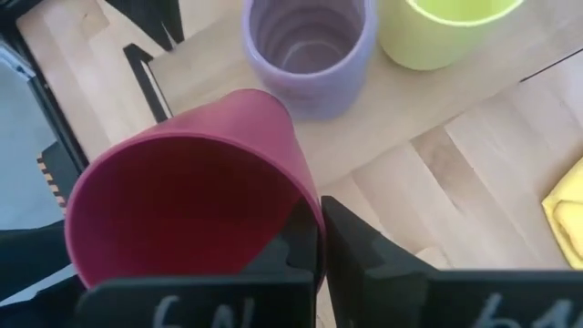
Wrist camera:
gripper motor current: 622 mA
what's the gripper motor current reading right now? the gripper motor current is 622 mA.
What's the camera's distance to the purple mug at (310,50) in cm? It's roughly 27.6 centimeters from the lens.
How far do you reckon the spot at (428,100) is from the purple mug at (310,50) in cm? It's about 11.9 centimeters.
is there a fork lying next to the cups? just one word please no
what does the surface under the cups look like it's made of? light wood
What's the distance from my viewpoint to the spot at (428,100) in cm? Somewhere near 27.3 centimeters.
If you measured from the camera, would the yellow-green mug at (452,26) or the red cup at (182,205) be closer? It's the red cup.
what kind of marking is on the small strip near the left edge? dark and orange stripes
